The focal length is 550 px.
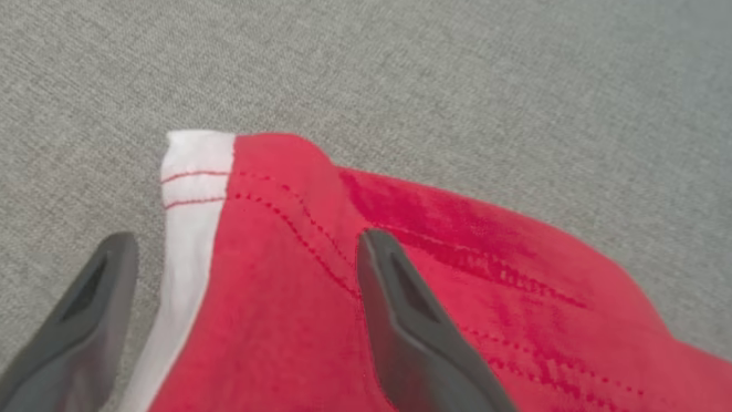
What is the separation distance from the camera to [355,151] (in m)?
0.148

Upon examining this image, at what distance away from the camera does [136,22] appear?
5.94 inches

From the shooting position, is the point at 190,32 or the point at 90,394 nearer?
the point at 90,394

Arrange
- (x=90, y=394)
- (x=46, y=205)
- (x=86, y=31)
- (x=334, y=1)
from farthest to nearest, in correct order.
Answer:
(x=334, y=1)
(x=86, y=31)
(x=46, y=205)
(x=90, y=394)

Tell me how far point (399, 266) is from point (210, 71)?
0.287 feet

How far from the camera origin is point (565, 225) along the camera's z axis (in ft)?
0.499

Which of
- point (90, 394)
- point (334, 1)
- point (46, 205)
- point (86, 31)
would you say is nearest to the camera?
point (90, 394)

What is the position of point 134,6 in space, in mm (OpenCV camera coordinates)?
(-69, -61, 153)

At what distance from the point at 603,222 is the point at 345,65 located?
3.10 inches

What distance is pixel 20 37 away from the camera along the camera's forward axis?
141mm

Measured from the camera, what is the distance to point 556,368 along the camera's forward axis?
124mm

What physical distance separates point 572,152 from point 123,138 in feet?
0.398

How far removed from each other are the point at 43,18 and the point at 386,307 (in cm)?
13.4

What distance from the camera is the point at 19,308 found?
0.378ft

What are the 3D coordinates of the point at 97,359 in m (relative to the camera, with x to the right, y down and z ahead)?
(-0.039, 0.023, 0.074)

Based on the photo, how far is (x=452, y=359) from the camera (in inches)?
3.10

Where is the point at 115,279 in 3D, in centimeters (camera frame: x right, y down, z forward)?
(-4.1, 1.2, 8.4)

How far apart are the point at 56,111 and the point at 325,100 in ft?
0.245

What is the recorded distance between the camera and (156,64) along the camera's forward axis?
147 mm

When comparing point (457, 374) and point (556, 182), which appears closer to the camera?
point (457, 374)

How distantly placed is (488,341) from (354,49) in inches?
3.47

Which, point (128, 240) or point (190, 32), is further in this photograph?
point (190, 32)

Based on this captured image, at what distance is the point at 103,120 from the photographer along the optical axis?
0.137 m
